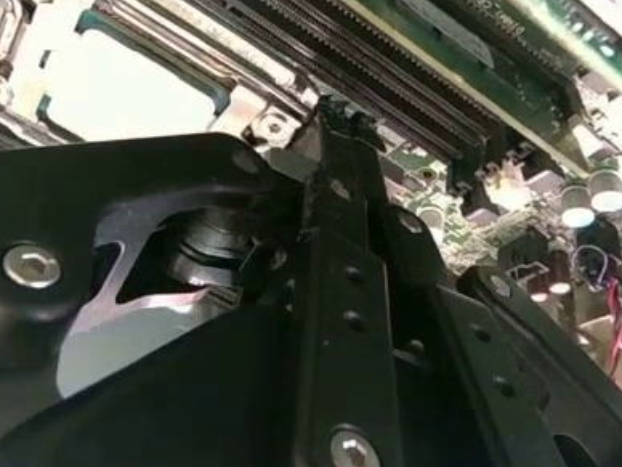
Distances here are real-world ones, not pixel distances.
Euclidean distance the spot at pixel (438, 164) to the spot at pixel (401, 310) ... 8.2 centimeters
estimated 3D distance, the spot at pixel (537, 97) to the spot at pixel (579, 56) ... 7.6 centimeters
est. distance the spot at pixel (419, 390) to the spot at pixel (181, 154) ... 5.1 centimeters
